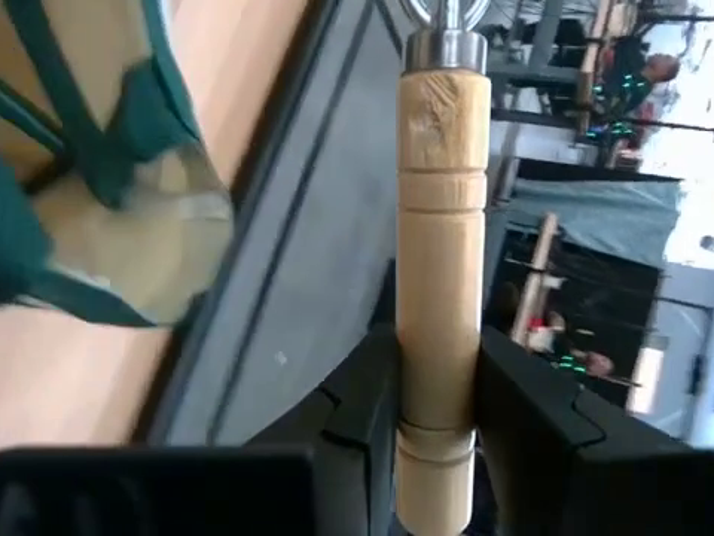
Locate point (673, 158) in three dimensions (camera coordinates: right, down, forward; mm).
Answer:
(2213, -765, 3195)

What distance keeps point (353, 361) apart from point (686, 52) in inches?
163.20

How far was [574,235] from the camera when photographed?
328.6cm

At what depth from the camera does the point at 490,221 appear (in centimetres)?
292.7

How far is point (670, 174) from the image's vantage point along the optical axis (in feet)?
10.498

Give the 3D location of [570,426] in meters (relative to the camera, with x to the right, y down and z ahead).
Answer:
(0.028, 0.021, 0.062)

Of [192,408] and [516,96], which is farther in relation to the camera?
[516,96]

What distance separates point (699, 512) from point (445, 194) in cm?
5.9

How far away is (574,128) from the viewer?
3.336 meters

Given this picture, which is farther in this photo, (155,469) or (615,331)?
(615,331)

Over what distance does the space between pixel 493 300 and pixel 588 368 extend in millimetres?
749

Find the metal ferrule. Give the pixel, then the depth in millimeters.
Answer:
(444, 43), 81 millimeters

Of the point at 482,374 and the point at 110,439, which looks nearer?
the point at 482,374

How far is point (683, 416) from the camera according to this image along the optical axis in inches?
107.22

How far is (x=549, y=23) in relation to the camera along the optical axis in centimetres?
295.9

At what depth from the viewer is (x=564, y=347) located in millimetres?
2906

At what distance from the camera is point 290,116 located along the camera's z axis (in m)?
0.410

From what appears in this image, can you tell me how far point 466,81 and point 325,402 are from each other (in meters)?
0.057
